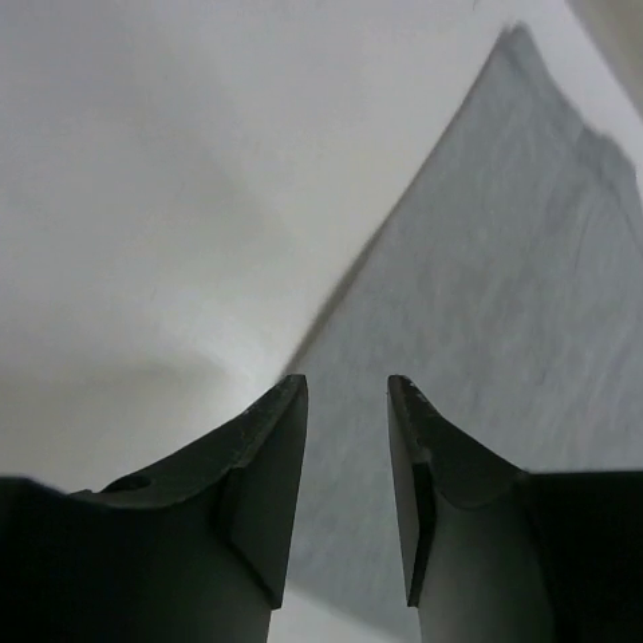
Query: Right or left: which way to slide the gripper toward the grey fabric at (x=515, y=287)?
Result: Right
